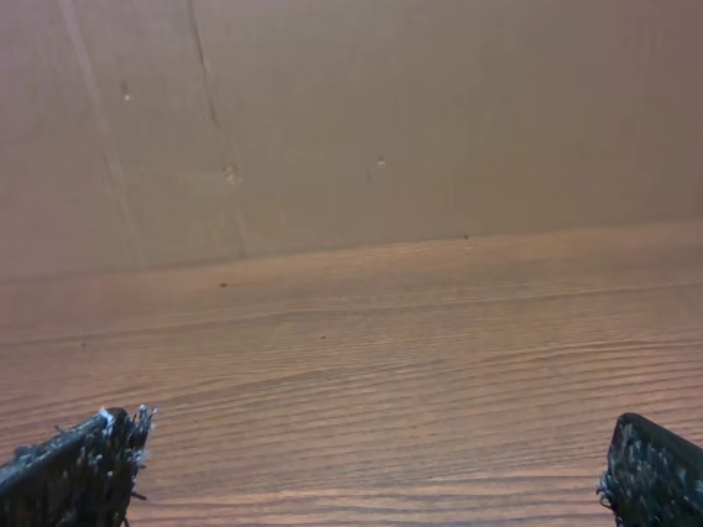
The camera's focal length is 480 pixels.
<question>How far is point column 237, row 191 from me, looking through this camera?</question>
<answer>61.6 centimetres</answer>
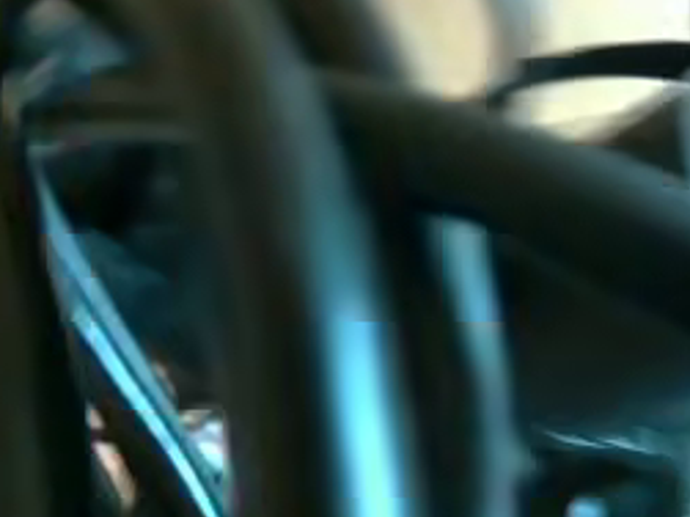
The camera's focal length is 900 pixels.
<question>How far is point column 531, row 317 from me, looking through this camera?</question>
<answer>16.9 centimetres</answer>
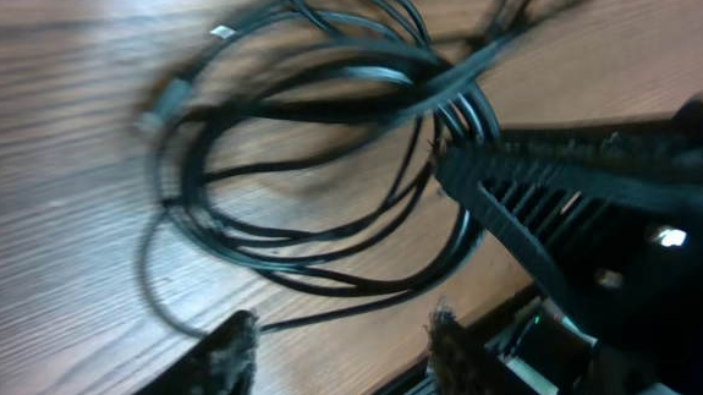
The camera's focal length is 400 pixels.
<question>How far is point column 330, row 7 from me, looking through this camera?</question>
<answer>21.1 centimetres</answer>
